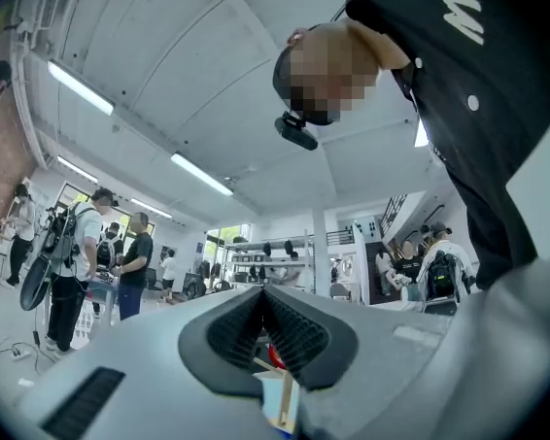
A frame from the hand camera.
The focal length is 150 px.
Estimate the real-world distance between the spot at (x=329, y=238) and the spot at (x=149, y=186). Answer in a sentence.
The segment joining the spot at (x=329, y=238) and the spot at (x=149, y=186) has a length of 9.58 meters.

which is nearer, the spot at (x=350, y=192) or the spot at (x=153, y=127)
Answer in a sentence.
Measured from the camera, the closer of the spot at (x=350, y=192) and the spot at (x=153, y=127) is the spot at (x=153, y=127).

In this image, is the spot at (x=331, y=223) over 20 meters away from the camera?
no

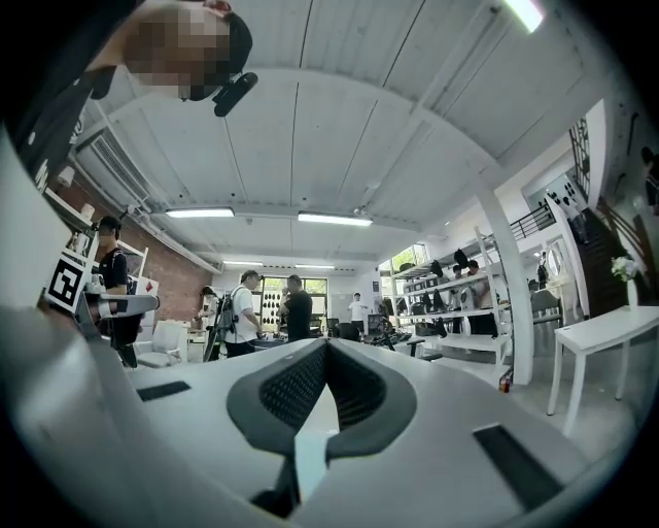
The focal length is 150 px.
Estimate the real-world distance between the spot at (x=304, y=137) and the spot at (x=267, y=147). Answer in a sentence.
The segment joining the spot at (x=304, y=137) and the spot at (x=267, y=147) has a length of 0.48 meters.

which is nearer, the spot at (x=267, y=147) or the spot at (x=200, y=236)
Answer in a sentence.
Measured from the camera, the closer of the spot at (x=267, y=147) and the spot at (x=200, y=236) is the spot at (x=267, y=147).

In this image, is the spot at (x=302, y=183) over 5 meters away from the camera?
no

